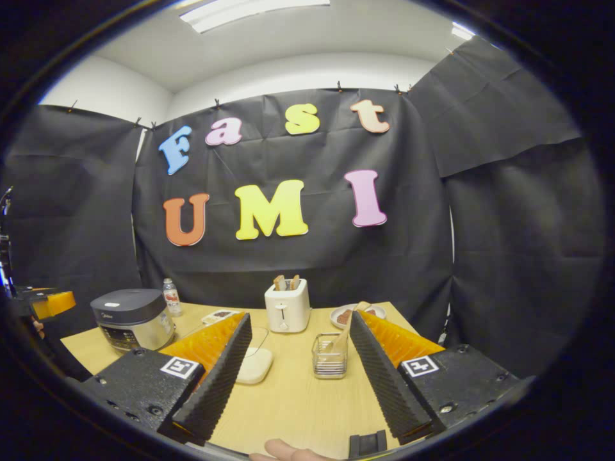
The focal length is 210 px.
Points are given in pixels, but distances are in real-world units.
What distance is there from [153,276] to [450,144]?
188.3 cm

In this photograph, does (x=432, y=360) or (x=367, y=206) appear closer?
(x=432, y=360)

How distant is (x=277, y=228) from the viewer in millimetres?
990

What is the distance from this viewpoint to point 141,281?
36.91 inches

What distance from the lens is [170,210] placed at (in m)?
1.006

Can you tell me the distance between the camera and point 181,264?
977 millimetres

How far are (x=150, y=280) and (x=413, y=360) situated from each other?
1395 mm

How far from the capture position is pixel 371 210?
0.956 m

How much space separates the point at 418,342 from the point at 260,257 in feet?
3.056

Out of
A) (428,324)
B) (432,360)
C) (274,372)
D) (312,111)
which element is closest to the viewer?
(432,360)

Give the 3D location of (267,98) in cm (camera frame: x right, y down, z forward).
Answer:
(-23.8, -95.1, 104.7)

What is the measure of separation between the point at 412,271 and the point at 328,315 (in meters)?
0.500

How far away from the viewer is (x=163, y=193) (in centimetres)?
102.4

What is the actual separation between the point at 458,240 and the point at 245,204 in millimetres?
1109

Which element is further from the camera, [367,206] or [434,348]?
[367,206]

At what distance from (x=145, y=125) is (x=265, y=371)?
1.898 meters

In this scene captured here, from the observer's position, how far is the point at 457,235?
0.854m

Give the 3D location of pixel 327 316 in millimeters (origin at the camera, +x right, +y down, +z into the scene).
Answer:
(78, 369, 720)

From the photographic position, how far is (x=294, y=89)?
1.083 m

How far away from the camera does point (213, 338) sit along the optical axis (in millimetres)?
100

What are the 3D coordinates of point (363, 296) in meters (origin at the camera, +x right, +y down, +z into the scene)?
(0.275, 0.359, 0.934)

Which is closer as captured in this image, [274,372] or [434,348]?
[434,348]

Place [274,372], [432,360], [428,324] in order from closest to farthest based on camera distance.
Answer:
[432,360], [274,372], [428,324]
